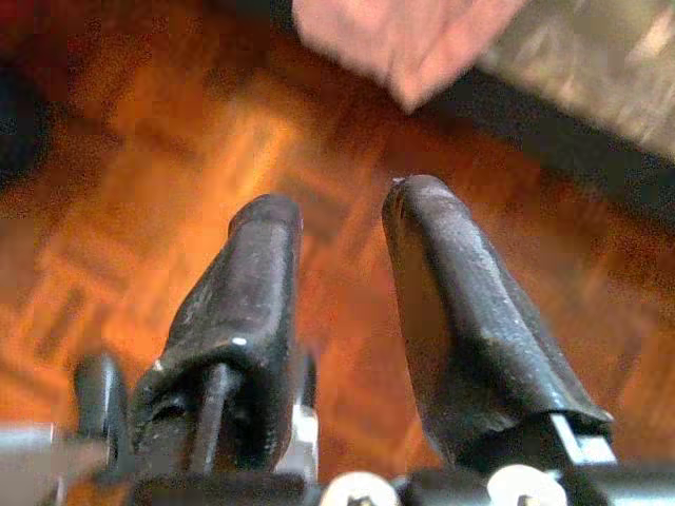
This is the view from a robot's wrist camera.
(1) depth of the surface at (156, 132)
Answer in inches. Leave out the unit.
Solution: 28.5
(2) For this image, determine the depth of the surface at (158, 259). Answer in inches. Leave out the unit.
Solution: 27.1
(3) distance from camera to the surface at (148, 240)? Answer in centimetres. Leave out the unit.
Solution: 69.0
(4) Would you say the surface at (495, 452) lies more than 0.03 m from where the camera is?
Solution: yes
